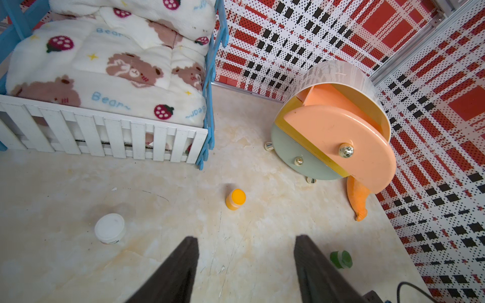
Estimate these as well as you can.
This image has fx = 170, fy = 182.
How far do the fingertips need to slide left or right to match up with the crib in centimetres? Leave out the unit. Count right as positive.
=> -20.9
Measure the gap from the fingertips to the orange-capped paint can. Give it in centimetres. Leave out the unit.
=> 24.7
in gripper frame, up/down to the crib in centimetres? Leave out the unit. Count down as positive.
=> -2.0
